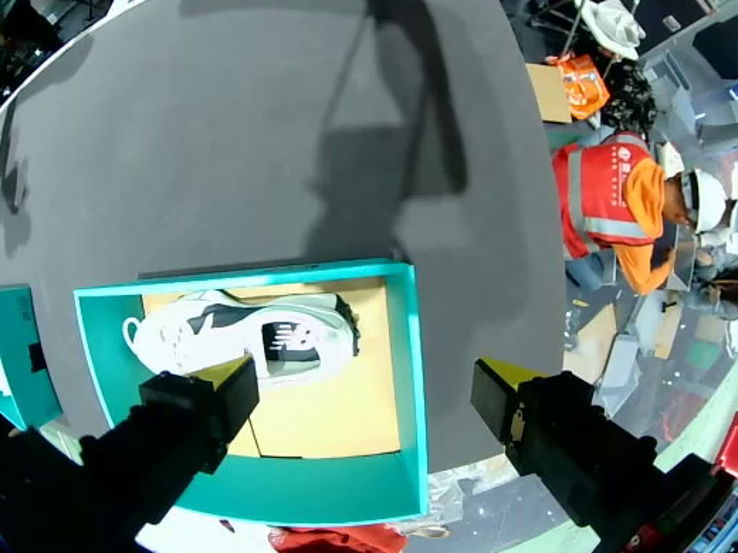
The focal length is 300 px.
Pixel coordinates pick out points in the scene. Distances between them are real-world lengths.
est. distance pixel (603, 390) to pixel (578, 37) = 218cm
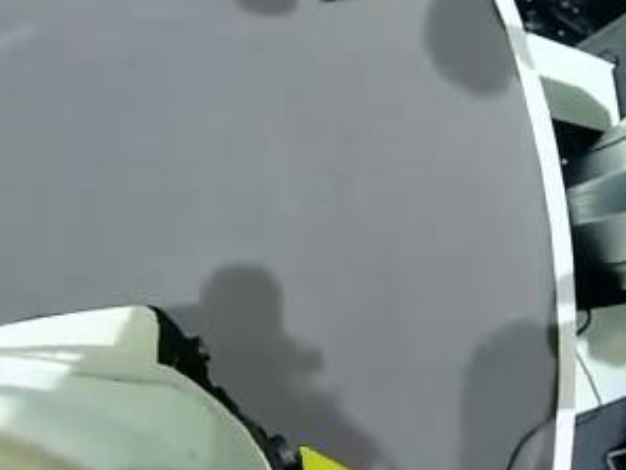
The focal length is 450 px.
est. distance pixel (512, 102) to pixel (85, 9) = 52cm
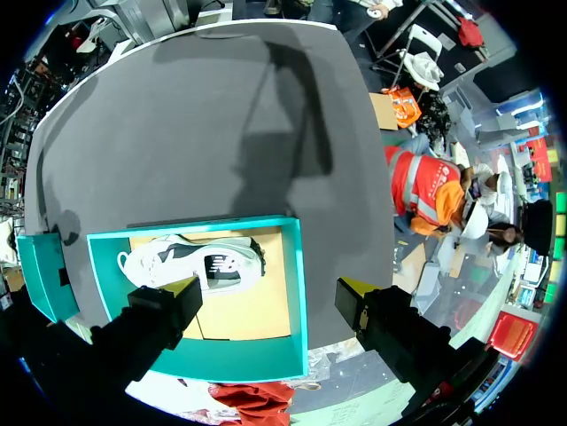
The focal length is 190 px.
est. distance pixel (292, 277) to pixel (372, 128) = 40cm
